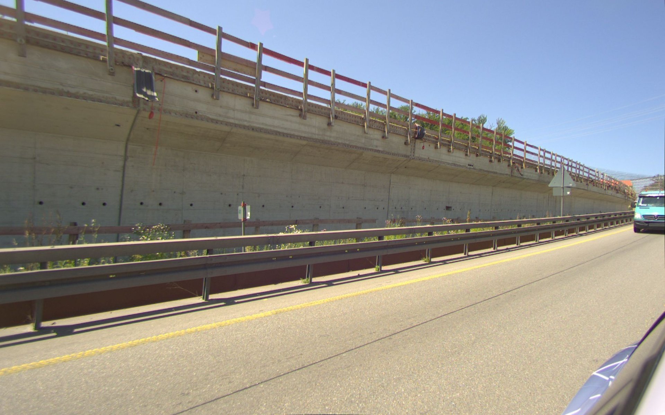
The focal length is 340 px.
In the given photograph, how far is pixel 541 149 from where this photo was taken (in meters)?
23.2

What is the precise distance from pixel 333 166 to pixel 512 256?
21.1 ft

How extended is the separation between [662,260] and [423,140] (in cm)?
824

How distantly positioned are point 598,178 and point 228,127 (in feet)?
133

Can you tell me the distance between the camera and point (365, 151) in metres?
12.4

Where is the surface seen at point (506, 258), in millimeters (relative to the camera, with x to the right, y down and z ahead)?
(4944, 1467, 9535)

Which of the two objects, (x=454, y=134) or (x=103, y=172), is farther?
(x=454, y=134)

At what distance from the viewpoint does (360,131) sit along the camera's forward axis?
1199cm

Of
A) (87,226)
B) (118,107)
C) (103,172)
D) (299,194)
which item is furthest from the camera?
(299,194)

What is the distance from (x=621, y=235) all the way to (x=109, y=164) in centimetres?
2084

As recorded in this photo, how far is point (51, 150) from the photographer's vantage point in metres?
7.42

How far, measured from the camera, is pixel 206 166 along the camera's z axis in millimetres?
9593

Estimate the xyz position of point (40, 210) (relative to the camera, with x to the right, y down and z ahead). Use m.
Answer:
(-6.15, 0.15, 7.34)

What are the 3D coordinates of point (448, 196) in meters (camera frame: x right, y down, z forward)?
(6.22, -0.37, 17.82)

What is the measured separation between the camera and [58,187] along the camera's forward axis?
24.7 ft

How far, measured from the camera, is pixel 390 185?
14776mm

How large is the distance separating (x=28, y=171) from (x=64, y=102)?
1.68 m

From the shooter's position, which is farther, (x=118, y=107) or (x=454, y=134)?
(x=454, y=134)

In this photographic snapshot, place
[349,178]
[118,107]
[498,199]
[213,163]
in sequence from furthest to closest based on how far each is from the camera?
[498,199] → [349,178] → [213,163] → [118,107]

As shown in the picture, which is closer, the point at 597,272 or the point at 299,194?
the point at 597,272

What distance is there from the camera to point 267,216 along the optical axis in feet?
35.9

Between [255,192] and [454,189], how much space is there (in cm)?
1174

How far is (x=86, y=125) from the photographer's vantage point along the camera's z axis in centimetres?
752
